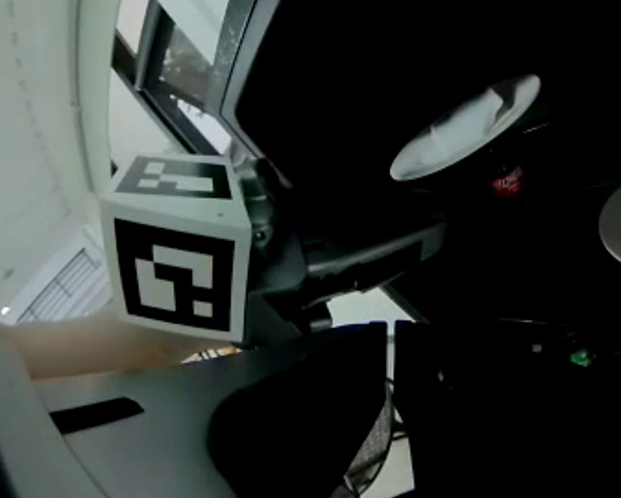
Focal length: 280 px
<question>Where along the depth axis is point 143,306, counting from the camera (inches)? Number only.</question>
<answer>4.9</answer>
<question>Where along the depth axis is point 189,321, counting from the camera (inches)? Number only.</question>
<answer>5.0</answer>
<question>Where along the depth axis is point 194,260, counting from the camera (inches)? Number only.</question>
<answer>4.4</answer>
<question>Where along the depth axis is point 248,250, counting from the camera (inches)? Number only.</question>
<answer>4.4</answer>
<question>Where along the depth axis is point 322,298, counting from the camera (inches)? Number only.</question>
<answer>6.3</answer>
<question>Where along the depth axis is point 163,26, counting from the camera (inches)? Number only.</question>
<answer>39.1</answer>
